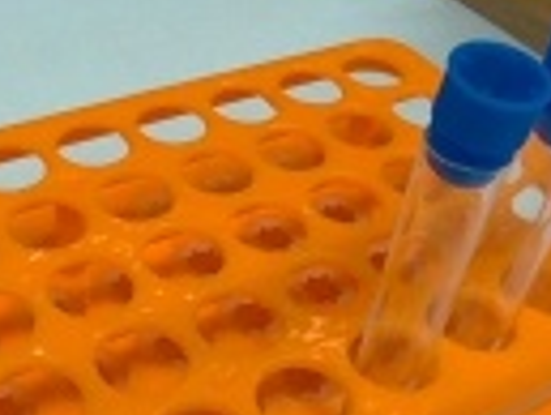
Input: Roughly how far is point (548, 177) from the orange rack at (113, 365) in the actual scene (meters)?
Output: 0.089 m
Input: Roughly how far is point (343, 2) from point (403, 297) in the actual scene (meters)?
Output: 0.267 m
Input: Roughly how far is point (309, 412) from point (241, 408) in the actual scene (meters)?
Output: 0.015 m
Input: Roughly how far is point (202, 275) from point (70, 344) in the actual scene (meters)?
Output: 0.041 m
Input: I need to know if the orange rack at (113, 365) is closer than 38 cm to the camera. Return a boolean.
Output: True
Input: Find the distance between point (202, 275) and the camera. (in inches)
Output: 8.2 in
